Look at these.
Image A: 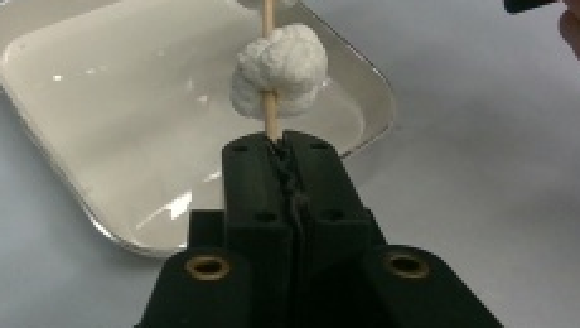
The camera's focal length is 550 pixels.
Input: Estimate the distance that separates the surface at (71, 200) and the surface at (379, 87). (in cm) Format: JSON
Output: {"result_cm": 14.7}
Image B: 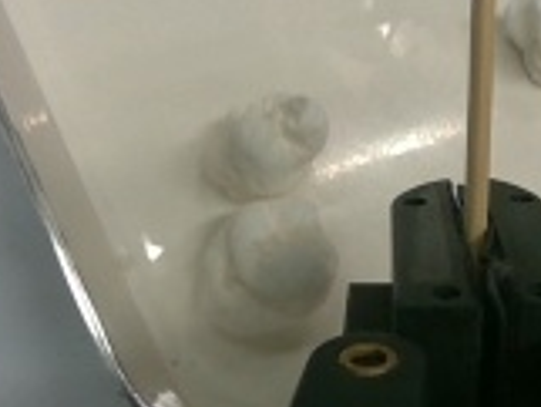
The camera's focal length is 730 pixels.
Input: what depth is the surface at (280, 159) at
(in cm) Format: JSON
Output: {"result_cm": 14.2}
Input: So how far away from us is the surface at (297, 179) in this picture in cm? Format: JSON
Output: {"result_cm": 14.5}
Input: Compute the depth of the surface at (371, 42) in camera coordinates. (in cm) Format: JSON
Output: {"result_cm": 16.4}
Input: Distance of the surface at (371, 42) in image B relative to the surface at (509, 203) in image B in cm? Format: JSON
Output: {"result_cm": 7.8}
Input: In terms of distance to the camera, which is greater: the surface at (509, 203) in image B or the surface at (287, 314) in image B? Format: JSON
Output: {"result": "surface at (287, 314) in image B"}
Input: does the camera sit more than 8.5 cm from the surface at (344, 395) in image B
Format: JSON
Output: {"result": false}
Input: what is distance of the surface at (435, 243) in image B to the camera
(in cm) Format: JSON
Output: {"result_cm": 8.9}
